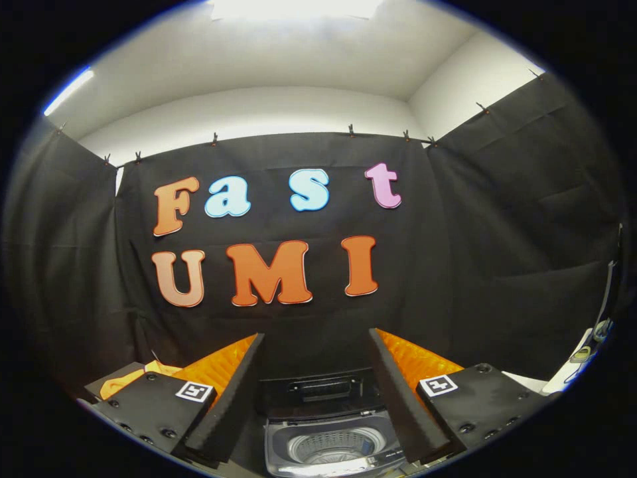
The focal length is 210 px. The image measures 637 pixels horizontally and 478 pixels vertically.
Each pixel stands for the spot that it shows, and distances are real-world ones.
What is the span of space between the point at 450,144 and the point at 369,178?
2.298ft

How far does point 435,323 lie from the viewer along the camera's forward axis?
1.00m

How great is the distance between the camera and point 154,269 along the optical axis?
0.90m

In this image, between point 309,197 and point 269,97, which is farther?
point 269,97

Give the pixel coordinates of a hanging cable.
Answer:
(605, 299)

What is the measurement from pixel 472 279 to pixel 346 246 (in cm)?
76.7

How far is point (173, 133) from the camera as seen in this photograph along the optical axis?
1399 millimetres

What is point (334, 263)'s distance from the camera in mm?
1010

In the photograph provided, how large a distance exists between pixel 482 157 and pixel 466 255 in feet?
2.24

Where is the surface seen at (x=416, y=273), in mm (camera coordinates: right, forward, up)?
(523, 1044, -211)

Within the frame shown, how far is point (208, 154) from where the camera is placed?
1.05 metres

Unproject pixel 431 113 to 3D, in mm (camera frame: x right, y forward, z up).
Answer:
(1226, 1657, 1564)

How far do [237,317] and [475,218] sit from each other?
1402 mm

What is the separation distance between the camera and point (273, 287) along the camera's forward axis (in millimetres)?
958

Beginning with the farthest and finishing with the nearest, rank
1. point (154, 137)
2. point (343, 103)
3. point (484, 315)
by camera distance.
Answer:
1. point (343, 103)
2. point (154, 137)
3. point (484, 315)

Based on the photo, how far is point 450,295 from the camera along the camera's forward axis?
1041mm

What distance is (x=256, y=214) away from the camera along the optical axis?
1.01m

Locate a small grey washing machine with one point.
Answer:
(329, 445)

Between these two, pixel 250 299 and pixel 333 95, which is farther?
pixel 333 95
